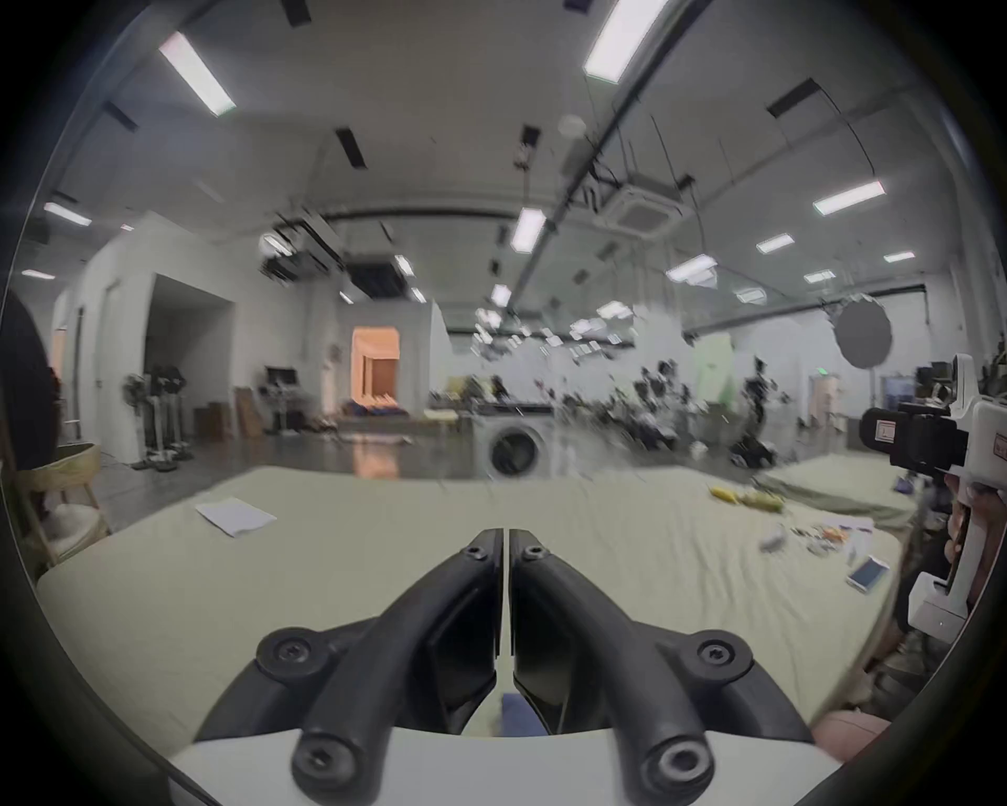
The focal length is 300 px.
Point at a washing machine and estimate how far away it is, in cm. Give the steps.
Pixel: (512, 424)
Edges: (473, 442), (555, 439)
Apparent size = √((555 - 473)² + (442 - 439)²) = 82 px
Physical size ≈ 61.1 cm
Distance = focal length × physical size / apparent size = 300 × 61.1 / 82 = 223.5 cm
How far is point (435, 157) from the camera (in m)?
4.277
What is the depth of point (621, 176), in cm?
445.5
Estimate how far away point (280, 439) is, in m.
4.343
